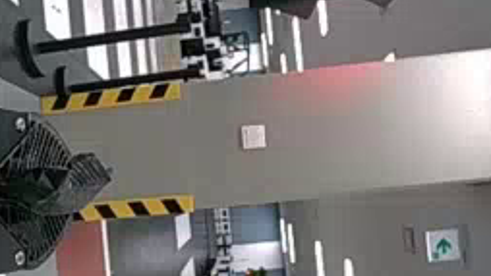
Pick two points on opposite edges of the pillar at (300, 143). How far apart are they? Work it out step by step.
Physical size ≈ 67.7 cm
Endpoints: (294, 73), (306, 198)
Size in pixels = sqrt((306 - 294)^2 + (198 - 73)^2) = 126 px
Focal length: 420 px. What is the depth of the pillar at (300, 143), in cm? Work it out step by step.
Distance = focal length * physical size / size in pixels = 420 * 67.7 / 126 = 225.7 cm
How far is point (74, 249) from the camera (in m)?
2.744
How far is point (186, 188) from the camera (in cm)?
228.8
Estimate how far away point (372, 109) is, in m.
2.211
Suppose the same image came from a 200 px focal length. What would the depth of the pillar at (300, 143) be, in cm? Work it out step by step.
Distance = focal length * physical size / size in pixels = 200 * 67.7 / 126 = 107.5 cm
